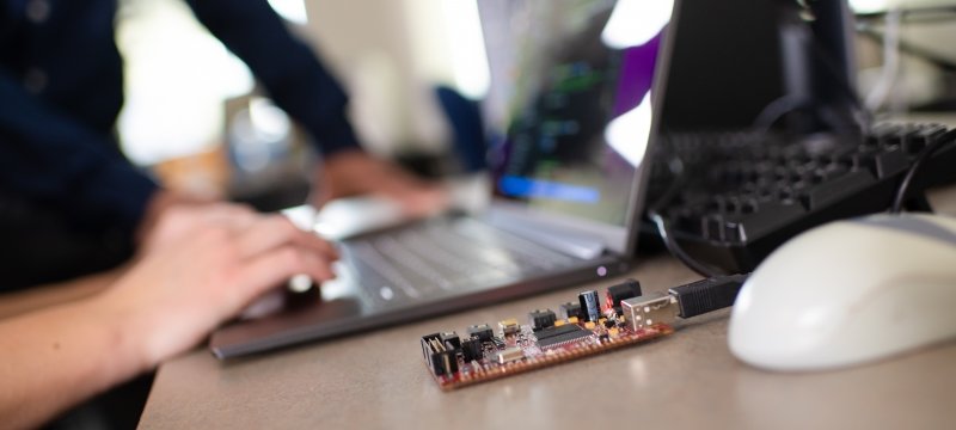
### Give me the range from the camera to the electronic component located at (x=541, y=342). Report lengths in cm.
30.5 cm

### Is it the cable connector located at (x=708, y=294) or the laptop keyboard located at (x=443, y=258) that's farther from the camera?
the laptop keyboard

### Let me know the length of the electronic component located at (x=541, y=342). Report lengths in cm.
6.8 cm

